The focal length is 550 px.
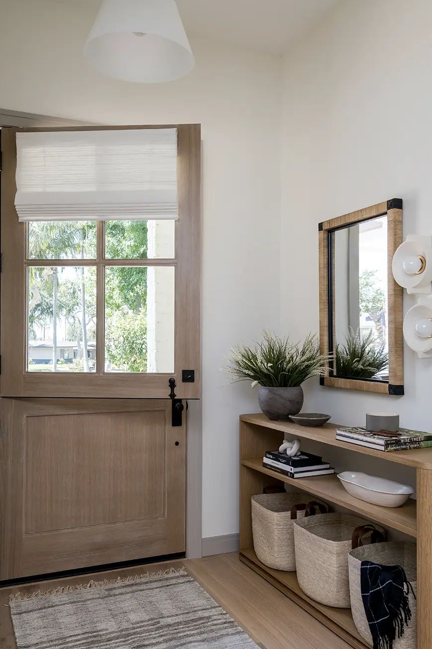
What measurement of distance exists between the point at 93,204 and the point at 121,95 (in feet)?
2.29

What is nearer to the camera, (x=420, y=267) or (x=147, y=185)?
(x=420, y=267)

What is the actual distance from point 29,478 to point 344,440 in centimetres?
162

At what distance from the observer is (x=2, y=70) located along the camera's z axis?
2.77 metres

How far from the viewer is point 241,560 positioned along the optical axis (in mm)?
3038

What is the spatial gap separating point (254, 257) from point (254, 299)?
253 millimetres

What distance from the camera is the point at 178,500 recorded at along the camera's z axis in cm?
305

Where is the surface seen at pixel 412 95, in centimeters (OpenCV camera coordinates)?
(85, -98, 238)

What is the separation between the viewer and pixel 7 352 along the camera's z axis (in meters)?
2.74

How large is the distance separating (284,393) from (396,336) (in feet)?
2.23

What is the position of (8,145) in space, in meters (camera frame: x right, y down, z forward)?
(-1.04, -0.90, 2.76)

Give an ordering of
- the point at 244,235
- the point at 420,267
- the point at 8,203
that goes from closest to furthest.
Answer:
the point at 420,267 < the point at 8,203 < the point at 244,235

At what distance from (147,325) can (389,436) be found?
4.41 ft

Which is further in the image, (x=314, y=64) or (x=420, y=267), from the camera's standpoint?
(x=314, y=64)

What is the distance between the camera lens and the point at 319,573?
2.37 metres

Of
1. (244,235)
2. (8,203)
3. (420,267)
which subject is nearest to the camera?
(420,267)

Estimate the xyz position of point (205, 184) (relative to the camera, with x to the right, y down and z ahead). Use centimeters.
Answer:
(-6, -81, 318)

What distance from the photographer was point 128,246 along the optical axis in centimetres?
286

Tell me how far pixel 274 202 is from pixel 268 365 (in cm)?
109

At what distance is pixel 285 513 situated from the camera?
271 centimetres

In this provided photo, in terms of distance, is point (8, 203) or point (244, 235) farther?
point (244, 235)

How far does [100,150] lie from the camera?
2807mm

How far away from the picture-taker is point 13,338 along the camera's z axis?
2.74 meters
